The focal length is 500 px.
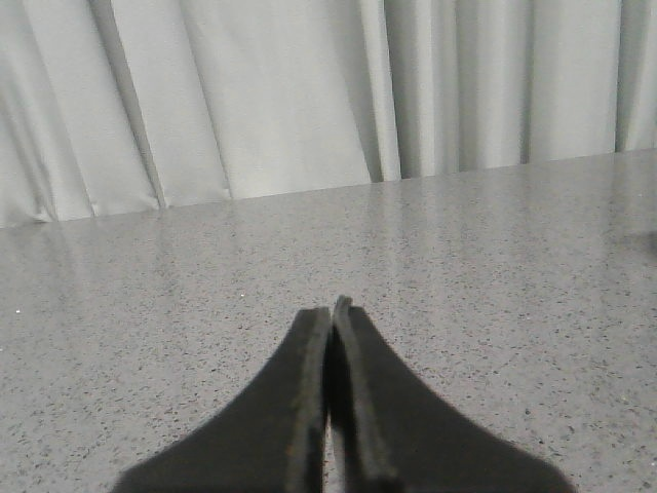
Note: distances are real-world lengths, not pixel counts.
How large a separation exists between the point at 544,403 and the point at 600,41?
59.8 cm

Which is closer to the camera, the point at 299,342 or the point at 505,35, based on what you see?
the point at 299,342

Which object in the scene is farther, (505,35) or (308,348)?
(505,35)

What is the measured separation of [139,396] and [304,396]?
0.242m

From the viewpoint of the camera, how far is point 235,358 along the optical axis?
1.023 feet

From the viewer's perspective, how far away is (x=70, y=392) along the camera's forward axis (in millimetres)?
298

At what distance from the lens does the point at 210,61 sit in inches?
25.72

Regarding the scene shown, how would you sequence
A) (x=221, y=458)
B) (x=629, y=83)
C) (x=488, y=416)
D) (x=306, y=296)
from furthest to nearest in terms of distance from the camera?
(x=629, y=83) → (x=306, y=296) → (x=488, y=416) → (x=221, y=458)

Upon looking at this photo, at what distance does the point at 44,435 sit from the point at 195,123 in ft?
1.511

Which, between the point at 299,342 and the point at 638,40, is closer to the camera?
the point at 299,342

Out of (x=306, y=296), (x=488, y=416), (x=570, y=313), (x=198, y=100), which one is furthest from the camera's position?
(x=198, y=100)

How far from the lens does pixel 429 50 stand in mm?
668

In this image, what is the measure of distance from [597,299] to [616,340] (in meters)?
0.051

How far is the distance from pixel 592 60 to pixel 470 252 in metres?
0.424

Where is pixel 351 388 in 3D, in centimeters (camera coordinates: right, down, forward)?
(0.4, 2.7, 8.4)

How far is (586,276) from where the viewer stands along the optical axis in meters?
0.366

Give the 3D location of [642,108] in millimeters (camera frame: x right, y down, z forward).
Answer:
(439, -162, 713)

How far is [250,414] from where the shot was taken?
73mm

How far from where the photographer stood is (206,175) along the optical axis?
2.230 ft

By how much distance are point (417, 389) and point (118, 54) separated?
0.651 metres

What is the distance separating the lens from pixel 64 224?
671mm

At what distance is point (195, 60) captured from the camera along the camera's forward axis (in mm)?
650

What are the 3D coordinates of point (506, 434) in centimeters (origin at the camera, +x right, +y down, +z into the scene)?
(8.0, 9.5, 22.9)
